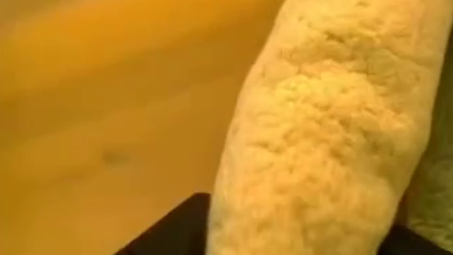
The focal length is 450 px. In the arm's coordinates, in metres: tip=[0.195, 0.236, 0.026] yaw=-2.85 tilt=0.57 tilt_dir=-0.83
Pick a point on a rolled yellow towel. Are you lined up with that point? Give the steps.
Rolled yellow towel: pixel (338, 150)
Where the gripper would land: (279, 217)
Error right in the picture ≈ 0.017 m
Error up in the picture ≈ 0.012 m
Picture right, in the arm's axes = (cos(yaw), sin(yaw)) = (cos(-2.85), sin(-2.85)) = (-0.958, -0.287)
Picture up, in the arm's axes = (-sin(yaw), cos(yaw)) = (0.287, -0.958)
Move = error right · picture right + error up · picture up = 0.017 · (-0.958, -0.287) + 0.012 · (0.287, -0.958) = (-0.013, -0.016) m
Target = tip + move = (0.195, 0.236) + (-0.013, -0.016) = (0.182, 0.220) m
Length of the move = √((-0.013)² + (-0.016)²) = 0.021 m
Lined up (within 0.02 m)? 0.021 ≥ 0.02, so no
